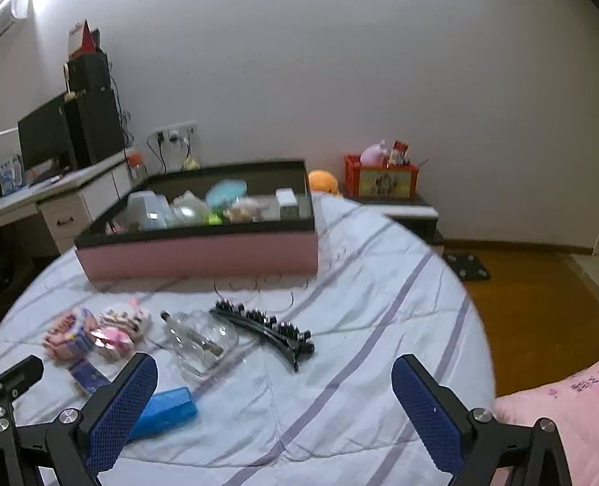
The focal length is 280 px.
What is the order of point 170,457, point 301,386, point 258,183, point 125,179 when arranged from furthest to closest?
point 125,179, point 258,183, point 301,386, point 170,457

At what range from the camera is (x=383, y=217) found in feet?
1.222

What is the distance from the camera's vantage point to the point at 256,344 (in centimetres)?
19.6

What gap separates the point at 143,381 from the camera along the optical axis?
8.1cm

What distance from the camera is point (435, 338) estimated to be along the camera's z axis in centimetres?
19.0

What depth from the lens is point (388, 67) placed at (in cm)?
113.8

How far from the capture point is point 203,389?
0.160 meters

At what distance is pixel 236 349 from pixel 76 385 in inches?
5.43

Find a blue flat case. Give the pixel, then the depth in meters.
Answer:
(167,414), 0.131 meters

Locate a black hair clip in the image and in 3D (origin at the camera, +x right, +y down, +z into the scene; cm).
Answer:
(265, 329), at (-2.5, 6.4, 19.9)

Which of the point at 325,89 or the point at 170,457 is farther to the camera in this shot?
the point at 325,89

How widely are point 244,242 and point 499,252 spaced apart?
1.979 metres

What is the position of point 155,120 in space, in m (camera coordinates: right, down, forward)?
(-0.719, -0.660, 1.220)

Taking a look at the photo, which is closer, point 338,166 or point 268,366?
point 268,366

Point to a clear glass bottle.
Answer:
(198, 343)

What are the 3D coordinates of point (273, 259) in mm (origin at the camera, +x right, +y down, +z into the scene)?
(-25, 15, 263)

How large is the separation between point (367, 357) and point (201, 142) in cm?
138.1

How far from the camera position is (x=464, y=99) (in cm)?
119.1

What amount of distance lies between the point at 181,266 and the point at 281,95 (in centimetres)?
119.7

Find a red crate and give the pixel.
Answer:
(381, 177)

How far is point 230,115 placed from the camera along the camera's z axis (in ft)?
4.090
